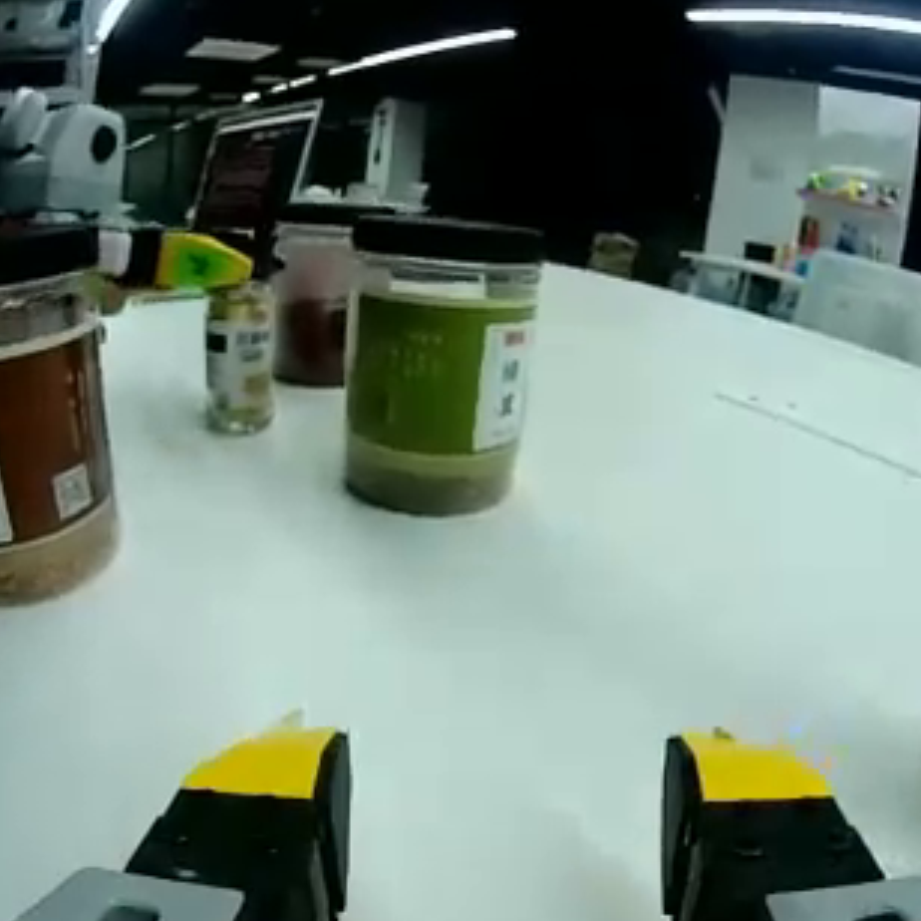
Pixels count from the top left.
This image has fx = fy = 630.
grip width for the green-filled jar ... 7 cm
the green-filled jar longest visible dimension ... 12 cm
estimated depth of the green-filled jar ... 23 cm
